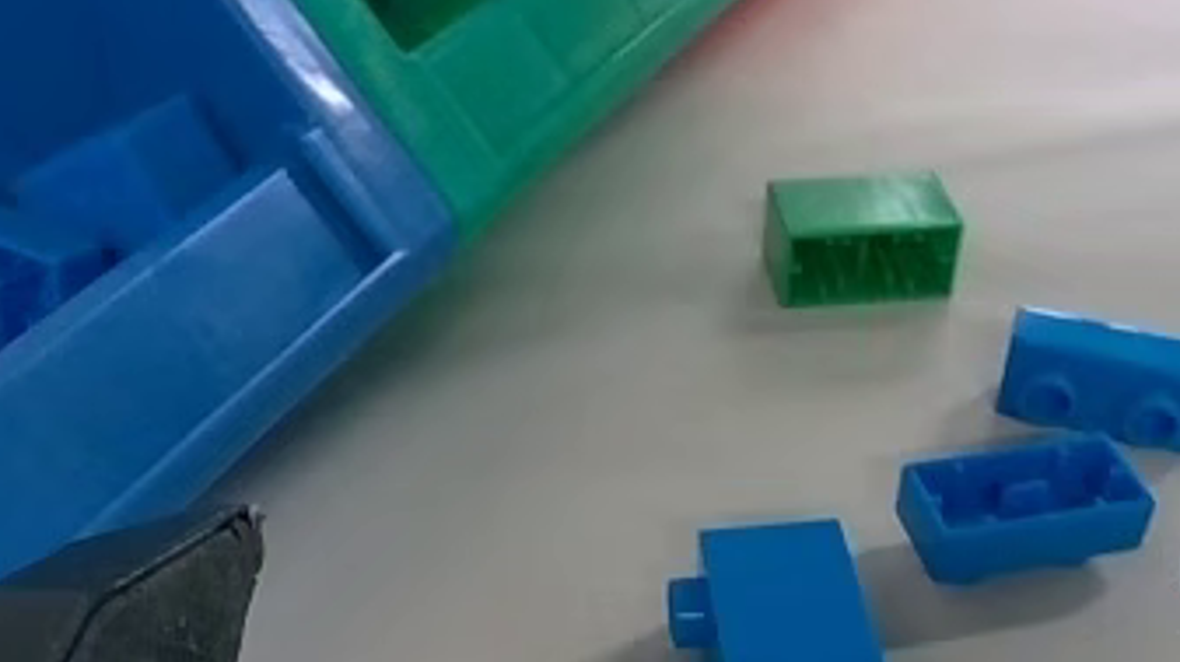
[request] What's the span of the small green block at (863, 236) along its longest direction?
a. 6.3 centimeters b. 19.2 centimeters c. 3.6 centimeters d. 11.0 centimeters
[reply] c
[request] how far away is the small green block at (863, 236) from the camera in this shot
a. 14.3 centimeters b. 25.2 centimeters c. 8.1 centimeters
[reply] b
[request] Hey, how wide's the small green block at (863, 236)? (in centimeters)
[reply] 2.3 centimeters
